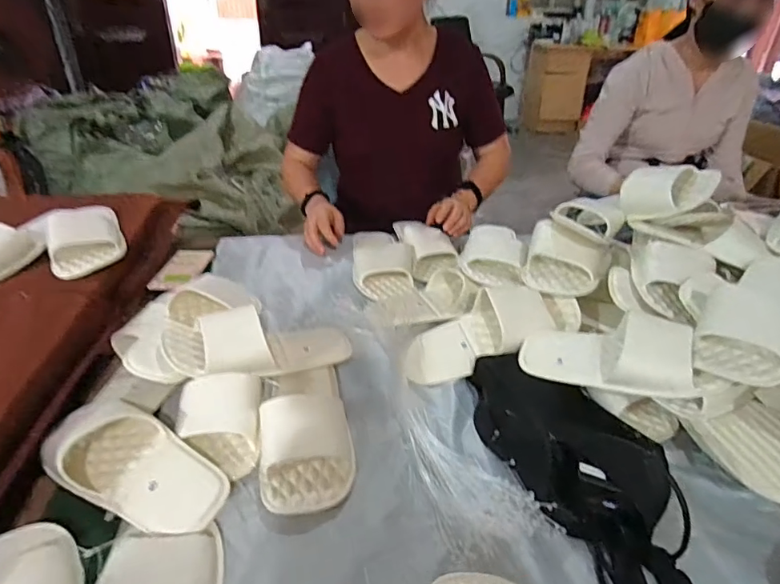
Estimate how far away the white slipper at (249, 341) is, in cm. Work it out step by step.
Opposite edges: (161, 343), (347, 339)
Actual span parallel to the image plane ≈ 25.5 cm
Span in the image = sqrt((347 - 161)^2 + (343 - 339)^2) = 186 px
Focal length ≈ 490 px
Depth = focal length * actual span / span in the image = 490 * 25.5 / 186 = 67.2 cm
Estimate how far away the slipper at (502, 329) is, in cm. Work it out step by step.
Opposite edges: (404, 373), (577, 300)
Actual span parallel to the image plane ≈ 27.1 cm
Span in the image = sqrt((577 - 404)^2 + (373 - 300)^2) = 188 px
Depth = focal length * actual span / span in the image = 490 * 27.1 / 188 = 70.6 cm
